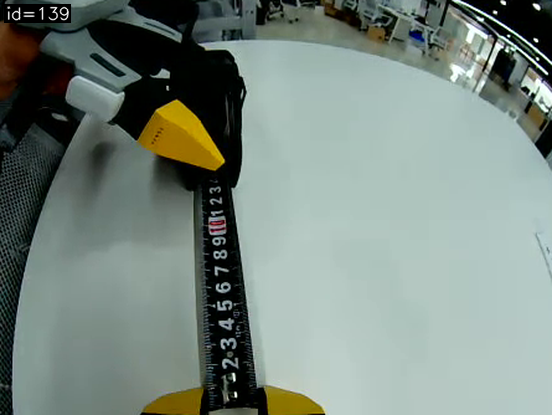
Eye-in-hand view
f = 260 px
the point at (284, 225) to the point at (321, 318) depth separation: 0.034 m
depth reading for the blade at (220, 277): 0.123 m
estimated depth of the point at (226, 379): 0.094 m
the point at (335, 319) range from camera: 0.141 m
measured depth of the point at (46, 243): 0.145 m
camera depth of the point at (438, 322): 0.146 m
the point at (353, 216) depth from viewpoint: 0.186 m
